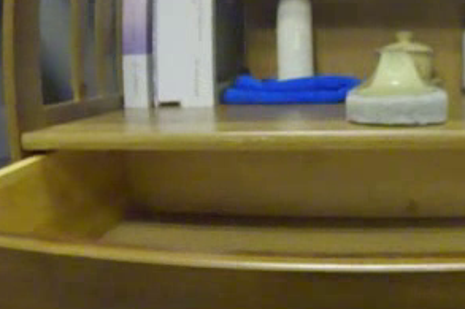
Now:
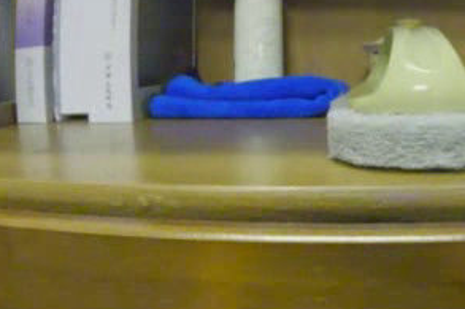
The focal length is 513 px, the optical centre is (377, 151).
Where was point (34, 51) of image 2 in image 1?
[138, 57]
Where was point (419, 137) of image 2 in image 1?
[391, 106]
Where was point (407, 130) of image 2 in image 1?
[385, 103]
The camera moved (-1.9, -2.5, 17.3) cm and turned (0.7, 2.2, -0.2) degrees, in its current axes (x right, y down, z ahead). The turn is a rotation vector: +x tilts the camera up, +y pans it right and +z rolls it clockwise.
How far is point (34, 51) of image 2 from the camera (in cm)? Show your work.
Match in image 1: (138, 57)
Lens distortion: too large to triangulate
Estimated depth ≈ 30.7 cm
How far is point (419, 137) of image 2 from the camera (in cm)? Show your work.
Match in image 1: (391, 106)
Lens distortion: too large to triangulate
Estimated depth ≈ 17.6 cm
